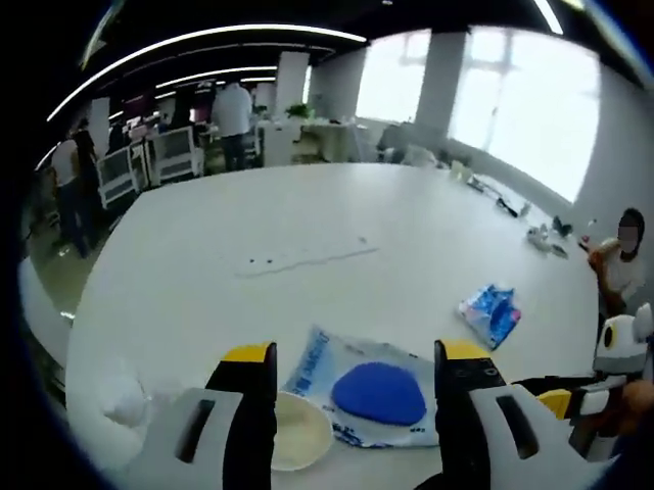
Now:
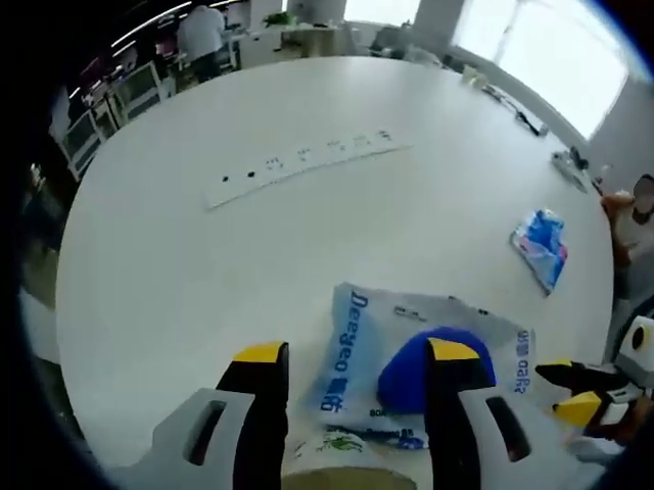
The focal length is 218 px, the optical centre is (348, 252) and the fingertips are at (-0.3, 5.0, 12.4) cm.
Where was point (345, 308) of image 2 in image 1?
[314, 342]
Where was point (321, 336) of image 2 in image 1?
[290, 362]
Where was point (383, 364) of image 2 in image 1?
[333, 383]
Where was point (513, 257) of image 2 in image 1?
[456, 322]
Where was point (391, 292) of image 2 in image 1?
[346, 336]
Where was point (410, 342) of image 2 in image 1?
[354, 369]
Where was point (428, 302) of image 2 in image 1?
[371, 345]
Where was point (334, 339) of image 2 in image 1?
[301, 362]
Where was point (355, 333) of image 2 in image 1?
[317, 359]
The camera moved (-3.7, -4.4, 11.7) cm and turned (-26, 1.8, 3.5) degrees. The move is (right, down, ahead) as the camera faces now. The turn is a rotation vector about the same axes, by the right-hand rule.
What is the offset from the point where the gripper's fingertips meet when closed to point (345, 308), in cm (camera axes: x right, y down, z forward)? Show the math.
In image 1: (314, 342)
Lens distortion: too large to triangulate
Estimated depth ≈ 14.4 cm
Right of the camera = (x - centre x) * depth / focal length = (345 - 348) * 14.4 / 218 = -0.2 cm
Down from the camera = (y - centre y) * depth / focal length = (308 - 252) * 14.4 / 218 = 3.7 cm
From the fingertips = (right, down, depth) - fingertips = (-0.2, 3.7, 14.4) - (-0.3, 5.0, 12.4) = (0.1, -1.3, 2.0) cm
Is that point where the fingertips would close? no
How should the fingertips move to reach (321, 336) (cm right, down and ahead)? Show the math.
In image 1: (290, 362)
Lens distortion: too large to triangulate
Estimated depth ≈ 15.9 cm
Right of the camera ≈ -2.1 cm
Down from the camera ≈ 6.5 cm
From the fingertips = (right, down, depth) - fingertips = (-2.1, 6.5, 15.9) - (-0.3, 5.0, 12.4) = (-1.8, 1.5, 3.5) cm
Is that point where the fingertips would close? no
